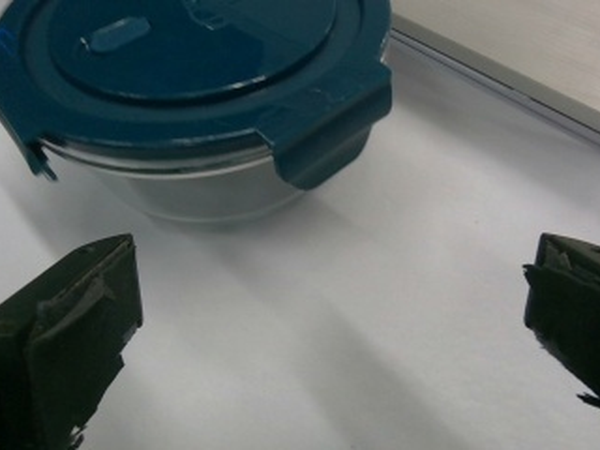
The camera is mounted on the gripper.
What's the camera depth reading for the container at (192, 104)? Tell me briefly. Depth: 12.5 cm.
